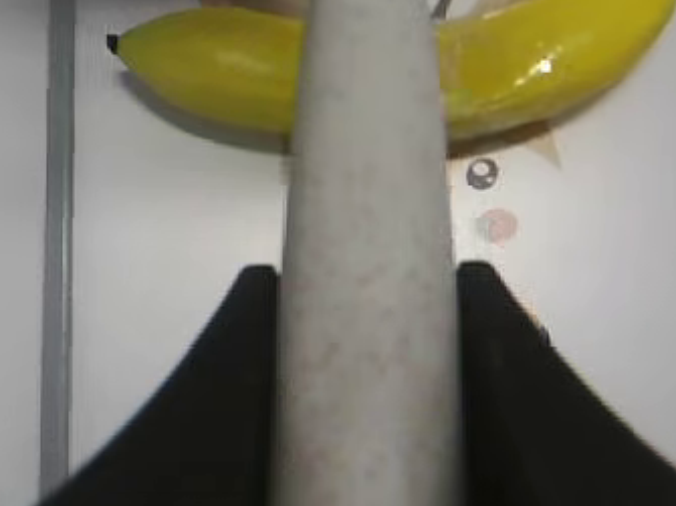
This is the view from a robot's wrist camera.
I'm checking: the pale handle near [366, 208] further than 20 cm from the camera?
no
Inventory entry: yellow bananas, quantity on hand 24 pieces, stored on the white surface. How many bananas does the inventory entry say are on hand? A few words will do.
24 pieces
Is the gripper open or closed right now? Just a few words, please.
Can't tell, the view is blocked
Depth check: which is nearer the camera, the point at [259, 121] or the point at [283, 476]?
the point at [283, 476]
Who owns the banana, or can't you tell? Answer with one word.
Unknown
Let me check the distance from the point at [87, 31] to the pale handle near [366, 208].
23.8 cm
Which is the closer of the two, the point at [547, 51] or the point at [198, 388]?
the point at [198, 388]
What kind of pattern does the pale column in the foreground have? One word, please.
Speckled
